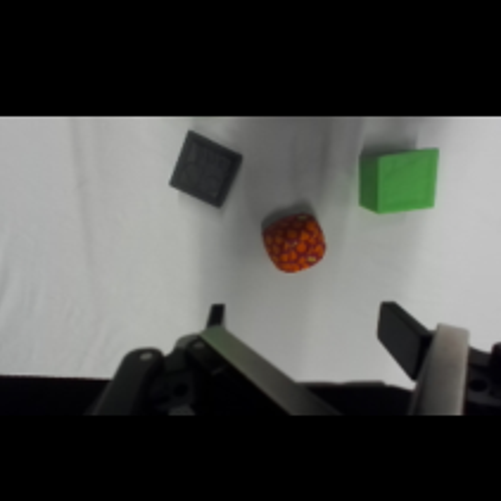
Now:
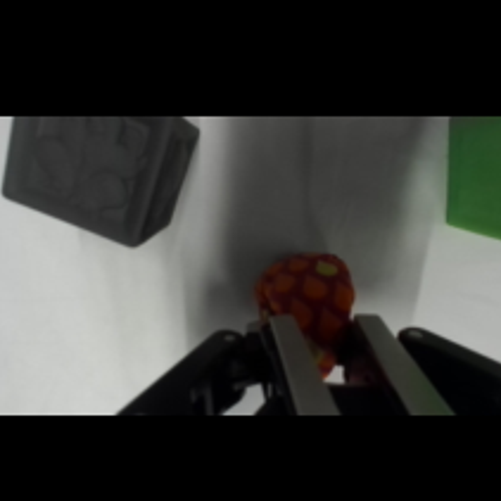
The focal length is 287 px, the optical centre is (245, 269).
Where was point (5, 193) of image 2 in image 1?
[171, 184]
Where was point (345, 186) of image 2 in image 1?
[310, 185]
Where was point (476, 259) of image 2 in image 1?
[373, 225]
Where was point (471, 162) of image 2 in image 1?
[365, 177]
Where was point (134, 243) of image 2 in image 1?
[219, 206]
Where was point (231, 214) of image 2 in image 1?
[254, 197]
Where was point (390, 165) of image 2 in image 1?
[331, 176]
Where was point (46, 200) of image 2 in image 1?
[186, 187]
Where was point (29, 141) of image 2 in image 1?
[183, 163]
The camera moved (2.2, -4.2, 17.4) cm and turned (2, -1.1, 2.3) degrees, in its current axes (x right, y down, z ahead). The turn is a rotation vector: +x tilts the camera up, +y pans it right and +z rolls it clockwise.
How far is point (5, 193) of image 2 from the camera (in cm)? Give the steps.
Match in image 1: (171, 184)
Lens distortion: small
With the camera's turn undone = (171, 184) rotated by (-2, 1.1, -2.3) degrees = (174, 198)
Disparity in x = 174 - 5 = 169 px
Pixels from centre = 174 - 245 = -71 px
Depth = (focal length × move right - pixels from centre × move ahead) / disparity = (287 × 2.2 - (-71) × 17.4) / 169 = (631.4 - (-1235.4)) / 169 = 1866.8 / 169 = 11.0 cm
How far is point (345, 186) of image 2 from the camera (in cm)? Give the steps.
Match in image 1: (310, 185)
Lens distortion: small
With the camera's turn undone = (310, 185) rotated by (-2, 1.1, -2.3) degrees = (312, 193)
Disparity in x = 312 - 345 = -33 px
Pixels from centre = 312 - 245 = 67 px
Depth = (focal length × move right - pixels from centre × move ahead) / disparity = (287 × 2.2 - 67 × 17.4) / (-33) = (631.4 - 1165.8) / (-33) = -534.4 / (-33) = 16.2 cm
